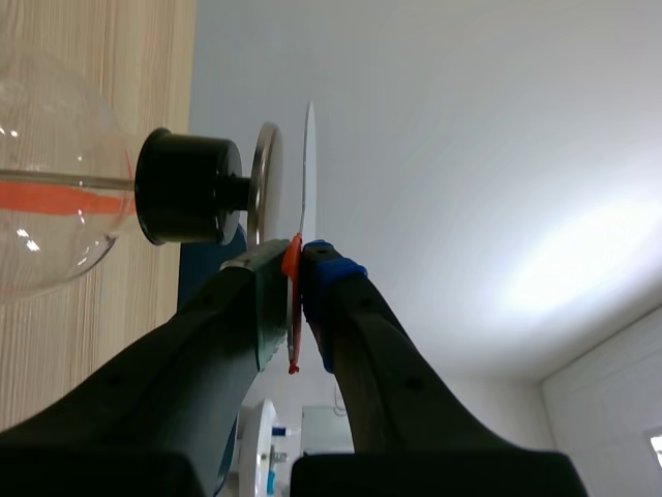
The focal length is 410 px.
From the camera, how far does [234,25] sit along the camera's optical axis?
830 mm

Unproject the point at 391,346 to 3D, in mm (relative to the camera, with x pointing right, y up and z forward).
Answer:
(10, -18, 74)

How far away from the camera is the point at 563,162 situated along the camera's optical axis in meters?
1.147

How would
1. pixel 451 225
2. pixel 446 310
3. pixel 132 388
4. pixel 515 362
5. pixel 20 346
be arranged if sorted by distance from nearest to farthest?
pixel 132 388
pixel 20 346
pixel 451 225
pixel 446 310
pixel 515 362

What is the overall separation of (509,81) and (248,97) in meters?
0.622

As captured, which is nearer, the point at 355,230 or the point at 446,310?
the point at 355,230

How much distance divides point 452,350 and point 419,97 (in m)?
1.667

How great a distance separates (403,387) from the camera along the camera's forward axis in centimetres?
6.4

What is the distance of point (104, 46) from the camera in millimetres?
301

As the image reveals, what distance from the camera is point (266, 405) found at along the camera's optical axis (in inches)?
84.86

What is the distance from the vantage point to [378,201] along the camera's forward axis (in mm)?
1293

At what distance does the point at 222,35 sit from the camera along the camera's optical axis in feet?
2.776

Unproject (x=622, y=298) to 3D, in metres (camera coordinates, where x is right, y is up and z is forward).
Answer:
(1.250, -0.232, 1.755)

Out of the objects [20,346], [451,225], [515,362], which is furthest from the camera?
[515,362]

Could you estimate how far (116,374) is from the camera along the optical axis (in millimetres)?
63

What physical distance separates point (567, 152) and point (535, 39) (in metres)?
0.381

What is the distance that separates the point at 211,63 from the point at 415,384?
978mm

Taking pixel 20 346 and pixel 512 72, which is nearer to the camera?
pixel 20 346

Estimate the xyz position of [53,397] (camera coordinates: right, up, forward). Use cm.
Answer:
(-18.9, -10.1, 26.6)

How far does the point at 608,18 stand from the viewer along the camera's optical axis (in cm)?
83.0

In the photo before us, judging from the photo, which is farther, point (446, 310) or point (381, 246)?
point (446, 310)

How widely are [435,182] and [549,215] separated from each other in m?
0.434

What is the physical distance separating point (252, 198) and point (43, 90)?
0.661 feet
